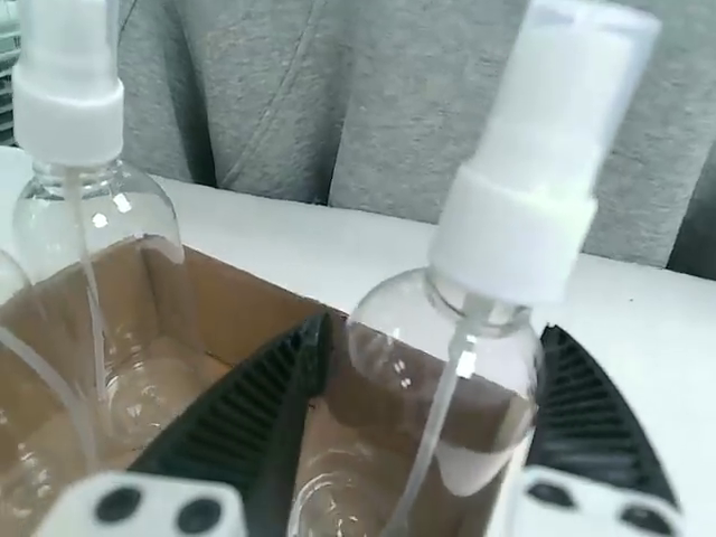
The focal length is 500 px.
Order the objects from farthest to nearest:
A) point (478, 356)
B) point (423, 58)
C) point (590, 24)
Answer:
point (423, 58), point (478, 356), point (590, 24)

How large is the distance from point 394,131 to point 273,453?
0.851 ft

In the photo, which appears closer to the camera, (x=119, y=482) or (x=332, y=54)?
(x=119, y=482)

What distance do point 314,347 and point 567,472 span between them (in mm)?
65

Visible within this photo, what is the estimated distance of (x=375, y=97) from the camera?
0.312 metres

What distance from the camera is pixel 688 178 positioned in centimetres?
27.2

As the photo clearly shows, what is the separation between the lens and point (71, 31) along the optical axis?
11.2cm

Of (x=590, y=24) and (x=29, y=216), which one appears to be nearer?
(x=590, y=24)

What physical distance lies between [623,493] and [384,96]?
0.897 ft

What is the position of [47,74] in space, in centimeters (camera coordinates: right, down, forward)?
(-7.4, -4.5, 11.6)

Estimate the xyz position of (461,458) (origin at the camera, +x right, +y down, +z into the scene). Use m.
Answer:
(0.022, 0.044, 0.117)

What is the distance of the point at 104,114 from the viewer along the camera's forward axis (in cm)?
12.6

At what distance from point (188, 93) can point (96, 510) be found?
0.347m

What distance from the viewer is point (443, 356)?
0.109 metres

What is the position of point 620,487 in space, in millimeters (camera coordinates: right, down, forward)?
(39, 34, 79)

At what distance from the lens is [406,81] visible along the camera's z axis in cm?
30.3

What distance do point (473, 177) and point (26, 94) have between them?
105 mm

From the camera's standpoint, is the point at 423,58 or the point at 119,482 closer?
the point at 119,482

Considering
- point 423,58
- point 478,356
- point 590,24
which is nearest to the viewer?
point 590,24

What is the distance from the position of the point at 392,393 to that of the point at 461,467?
0.024 metres

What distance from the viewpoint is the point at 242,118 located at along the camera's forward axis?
34.6 centimetres

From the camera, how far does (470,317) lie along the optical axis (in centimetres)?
10.7

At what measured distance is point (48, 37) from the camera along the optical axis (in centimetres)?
11.1
